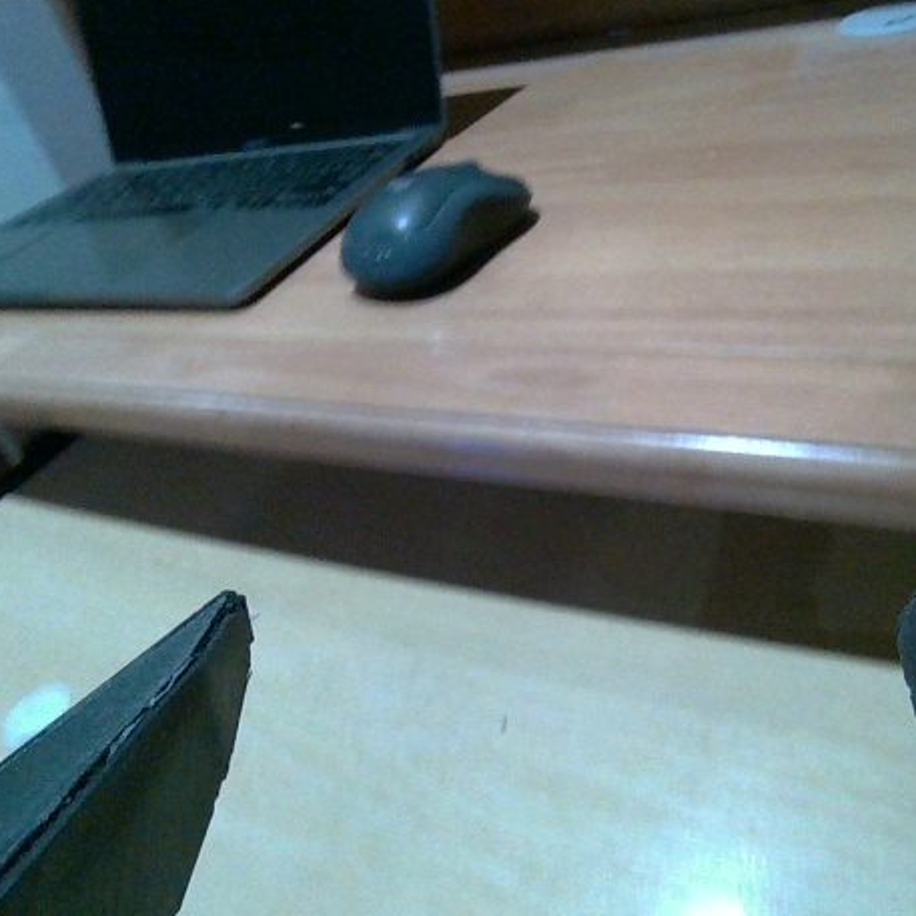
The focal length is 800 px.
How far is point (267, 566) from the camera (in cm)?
33.6
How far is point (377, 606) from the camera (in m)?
0.304
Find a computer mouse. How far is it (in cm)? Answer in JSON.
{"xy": [425, 233], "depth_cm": 32.0}
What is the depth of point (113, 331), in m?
0.365
